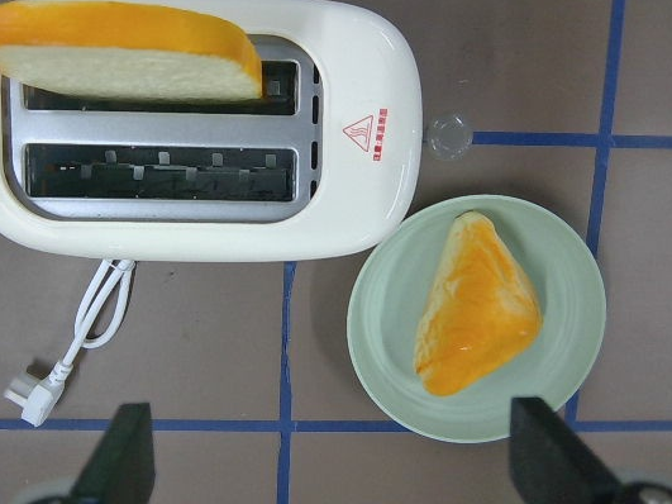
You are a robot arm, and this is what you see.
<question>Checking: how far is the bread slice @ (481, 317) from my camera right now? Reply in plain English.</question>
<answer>The camera is 0.42 m from the bread slice @ (481, 317).</answer>
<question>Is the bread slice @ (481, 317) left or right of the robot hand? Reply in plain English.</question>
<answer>I'd say right.</answer>
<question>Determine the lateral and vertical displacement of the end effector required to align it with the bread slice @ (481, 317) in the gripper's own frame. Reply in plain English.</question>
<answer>Aligning the claw with the bread slice @ (481, 317) in the gripper's own frame takes 0.13 m to the right and 0.05 m down.</answer>
